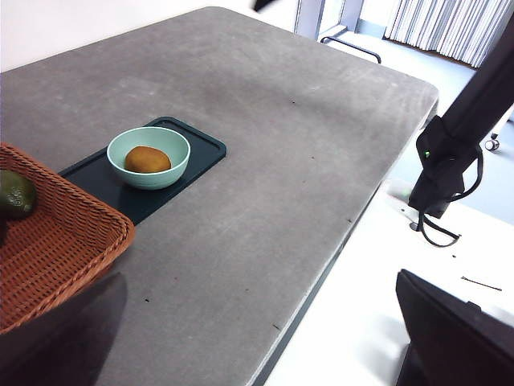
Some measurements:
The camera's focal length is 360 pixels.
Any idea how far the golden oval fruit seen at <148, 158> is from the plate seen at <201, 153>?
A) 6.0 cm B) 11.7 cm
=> B) 11.7 cm
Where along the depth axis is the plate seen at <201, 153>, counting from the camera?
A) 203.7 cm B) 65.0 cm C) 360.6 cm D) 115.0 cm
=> B) 65.0 cm
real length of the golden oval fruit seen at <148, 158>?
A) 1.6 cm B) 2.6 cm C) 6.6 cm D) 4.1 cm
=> C) 6.6 cm
